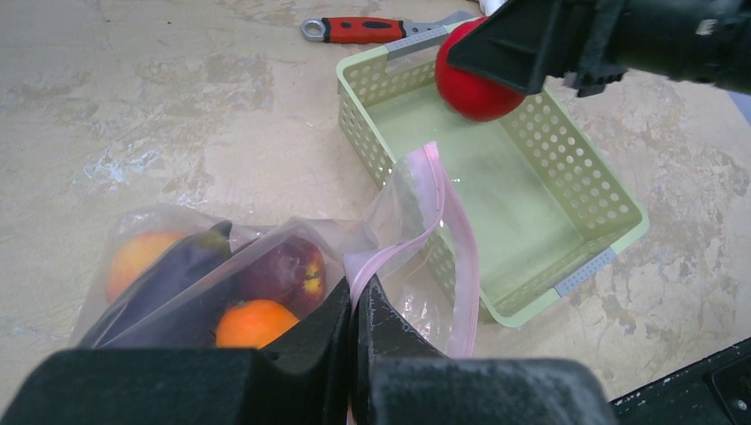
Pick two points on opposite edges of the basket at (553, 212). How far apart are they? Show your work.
True size ≈ 29.6 cm
Edges: (385, 45), (582, 281)
Size in the image = √((582 − 385)² + (281 − 45)²) = 307 px
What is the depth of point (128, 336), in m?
0.22
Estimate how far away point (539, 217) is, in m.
0.45
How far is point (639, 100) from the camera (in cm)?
56.3
